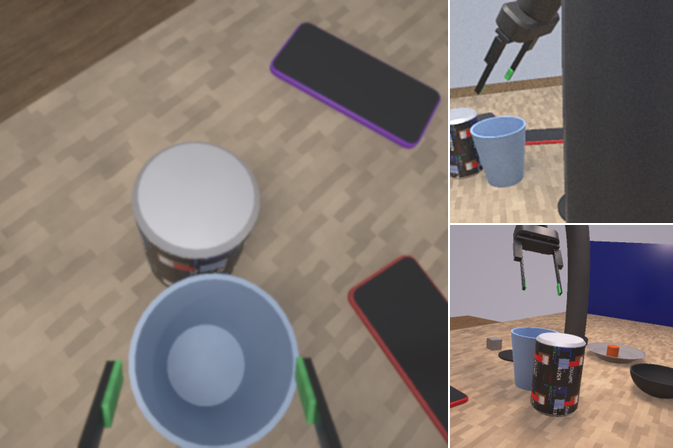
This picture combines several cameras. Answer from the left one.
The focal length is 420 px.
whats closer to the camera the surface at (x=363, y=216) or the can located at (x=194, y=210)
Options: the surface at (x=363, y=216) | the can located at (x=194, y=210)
the can located at (x=194, y=210)
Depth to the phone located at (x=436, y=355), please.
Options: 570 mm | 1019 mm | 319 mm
319 mm
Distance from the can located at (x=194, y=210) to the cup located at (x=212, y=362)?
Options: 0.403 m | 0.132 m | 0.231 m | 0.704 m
0.132 m
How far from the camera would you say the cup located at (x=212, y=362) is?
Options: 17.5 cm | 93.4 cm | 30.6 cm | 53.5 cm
30.6 cm
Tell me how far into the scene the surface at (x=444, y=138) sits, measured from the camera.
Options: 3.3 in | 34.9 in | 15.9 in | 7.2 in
15.9 in
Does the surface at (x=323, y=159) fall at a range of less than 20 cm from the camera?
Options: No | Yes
No
